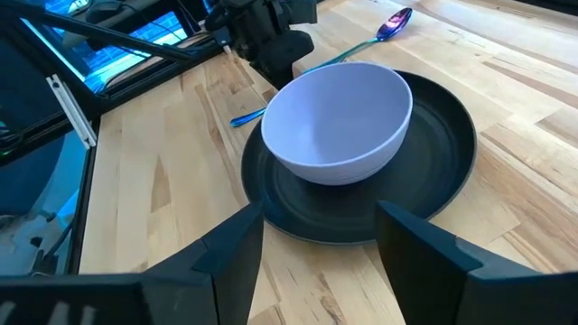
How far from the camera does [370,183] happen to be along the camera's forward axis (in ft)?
1.043

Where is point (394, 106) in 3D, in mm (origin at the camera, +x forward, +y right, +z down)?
(309, 104, -60)

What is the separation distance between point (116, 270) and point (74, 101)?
0.408m

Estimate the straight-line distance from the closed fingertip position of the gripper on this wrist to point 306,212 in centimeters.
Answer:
21.1

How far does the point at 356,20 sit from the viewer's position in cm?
57.5

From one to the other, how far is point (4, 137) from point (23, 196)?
0.770m

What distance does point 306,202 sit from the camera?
326mm

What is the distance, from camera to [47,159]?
4.503 feet

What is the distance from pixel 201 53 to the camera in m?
0.650

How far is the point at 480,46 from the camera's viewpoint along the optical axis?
42.0cm

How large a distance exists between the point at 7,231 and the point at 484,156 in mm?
1910

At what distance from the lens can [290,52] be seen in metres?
0.375

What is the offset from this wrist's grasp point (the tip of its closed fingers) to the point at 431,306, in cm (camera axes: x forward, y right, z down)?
(-3.9, 2.2, 1.6)

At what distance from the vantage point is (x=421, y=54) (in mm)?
448

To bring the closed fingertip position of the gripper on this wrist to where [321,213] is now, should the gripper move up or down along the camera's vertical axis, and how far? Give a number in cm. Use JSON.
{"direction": "down", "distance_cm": 3.4}

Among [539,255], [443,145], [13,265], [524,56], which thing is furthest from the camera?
[13,265]

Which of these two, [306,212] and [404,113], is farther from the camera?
[306,212]

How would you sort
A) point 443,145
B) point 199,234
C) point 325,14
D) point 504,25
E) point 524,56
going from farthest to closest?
point 325,14 > point 504,25 > point 524,56 > point 199,234 > point 443,145

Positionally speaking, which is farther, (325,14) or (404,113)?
(325,14)

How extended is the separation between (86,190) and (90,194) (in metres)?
0.019

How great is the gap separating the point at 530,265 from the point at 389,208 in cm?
22.0

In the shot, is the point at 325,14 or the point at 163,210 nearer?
the point at 163,210

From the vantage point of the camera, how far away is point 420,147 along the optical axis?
1.075ft

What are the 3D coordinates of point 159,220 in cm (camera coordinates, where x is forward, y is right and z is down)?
(38.7, -17.9, 7.5)

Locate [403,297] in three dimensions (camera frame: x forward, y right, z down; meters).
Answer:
(0.084, 0.031, 0.038)

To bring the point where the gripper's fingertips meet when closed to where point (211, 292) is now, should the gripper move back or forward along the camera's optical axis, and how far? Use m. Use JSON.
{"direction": "back", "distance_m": 0.050}

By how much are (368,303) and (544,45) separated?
1.327 ft
